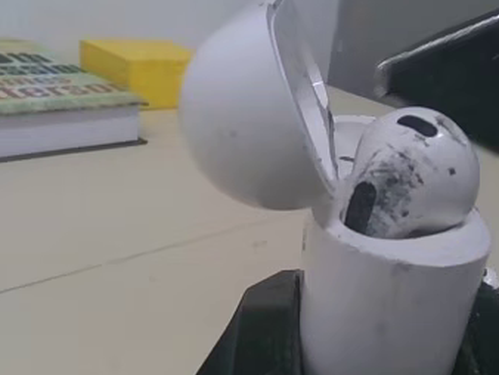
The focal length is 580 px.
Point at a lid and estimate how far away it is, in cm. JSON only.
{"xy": [257, 123], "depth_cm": 5.9}
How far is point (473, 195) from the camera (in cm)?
6.6
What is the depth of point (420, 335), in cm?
6.5
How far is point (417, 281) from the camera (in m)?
0.06
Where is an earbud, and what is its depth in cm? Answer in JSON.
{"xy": [411, 188], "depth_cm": 6.3}
